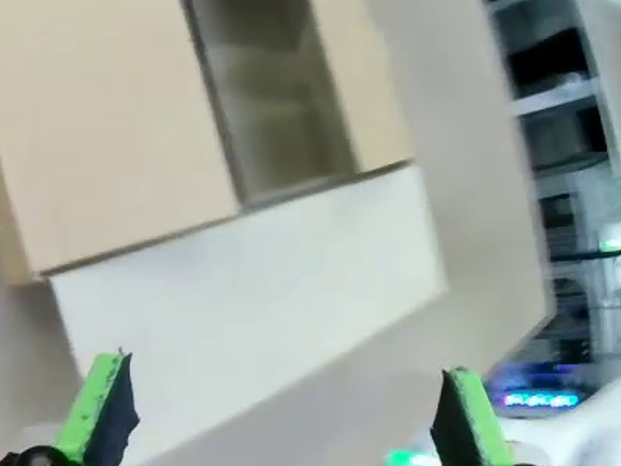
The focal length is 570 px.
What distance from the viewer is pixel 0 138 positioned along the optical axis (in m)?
0.281

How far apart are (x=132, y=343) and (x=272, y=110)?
30.2cm

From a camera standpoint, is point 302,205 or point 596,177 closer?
point 302,205

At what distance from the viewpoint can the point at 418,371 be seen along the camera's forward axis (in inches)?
26.10

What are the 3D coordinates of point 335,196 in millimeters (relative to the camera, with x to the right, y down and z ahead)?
(20, -29, 447)

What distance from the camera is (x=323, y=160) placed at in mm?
584

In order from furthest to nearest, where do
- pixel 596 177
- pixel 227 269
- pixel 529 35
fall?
pixel 529 35 > pixel 596 177 > pixel 227 269

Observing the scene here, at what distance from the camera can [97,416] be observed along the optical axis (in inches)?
4.45

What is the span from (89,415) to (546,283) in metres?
0.929

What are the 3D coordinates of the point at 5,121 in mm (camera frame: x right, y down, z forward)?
(-170, -64, 283)

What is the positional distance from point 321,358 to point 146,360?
14.3 centimetres

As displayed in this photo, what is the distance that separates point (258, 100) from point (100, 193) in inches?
9.92

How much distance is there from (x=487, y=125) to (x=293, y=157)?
1.355 ft

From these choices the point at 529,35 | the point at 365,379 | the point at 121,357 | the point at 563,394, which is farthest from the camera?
the point at 529,35

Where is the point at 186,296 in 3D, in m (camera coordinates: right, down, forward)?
(-0.077, 0.040, 0.349)

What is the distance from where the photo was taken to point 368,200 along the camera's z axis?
0.471 meters

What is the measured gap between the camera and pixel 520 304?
84.9 cm

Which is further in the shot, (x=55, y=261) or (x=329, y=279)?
(x=329, y=279)

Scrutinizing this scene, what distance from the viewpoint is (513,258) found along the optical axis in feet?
2.790

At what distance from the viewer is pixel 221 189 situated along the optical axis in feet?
1.229

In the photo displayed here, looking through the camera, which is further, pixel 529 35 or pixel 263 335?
pixel 529 35

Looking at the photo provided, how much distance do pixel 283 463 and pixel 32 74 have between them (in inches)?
16.15

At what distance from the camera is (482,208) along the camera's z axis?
31.43 inches
